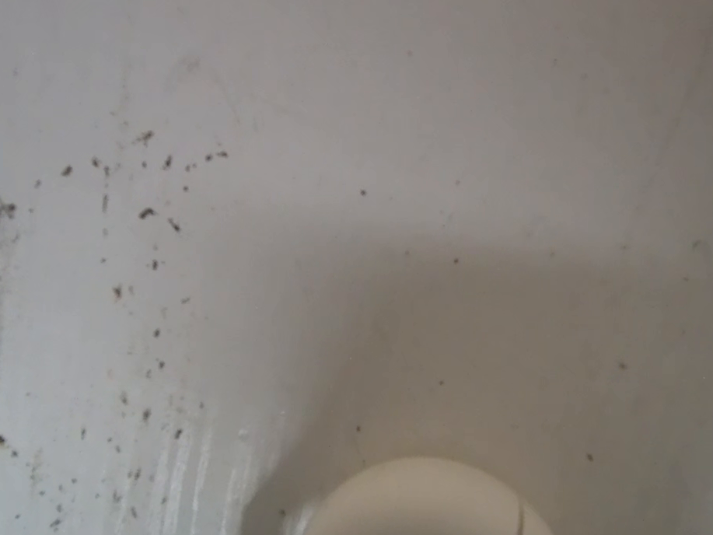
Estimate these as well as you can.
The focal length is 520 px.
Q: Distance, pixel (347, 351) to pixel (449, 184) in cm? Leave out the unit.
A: 3.4
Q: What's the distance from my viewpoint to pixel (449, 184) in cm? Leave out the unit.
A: 9.3
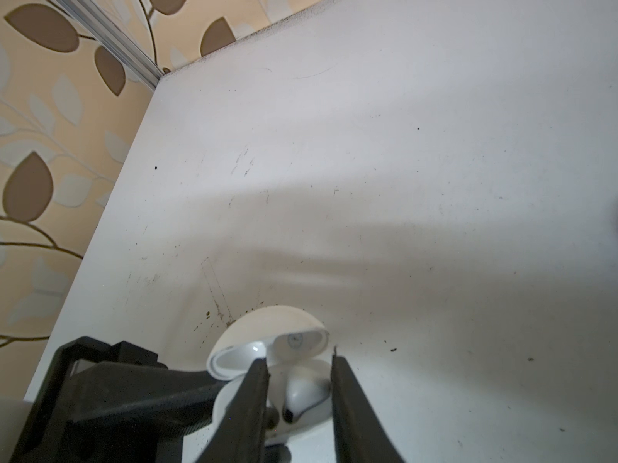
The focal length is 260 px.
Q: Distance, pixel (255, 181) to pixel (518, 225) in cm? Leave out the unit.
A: 24.8
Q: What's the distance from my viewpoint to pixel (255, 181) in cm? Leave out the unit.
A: 31.0
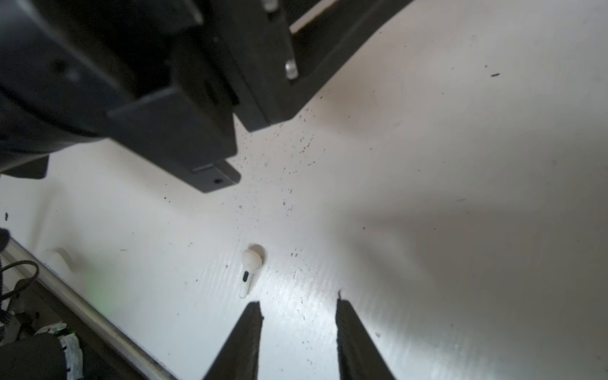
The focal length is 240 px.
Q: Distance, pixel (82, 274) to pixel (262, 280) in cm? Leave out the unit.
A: 20.1
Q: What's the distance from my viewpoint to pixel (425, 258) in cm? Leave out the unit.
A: 15.1
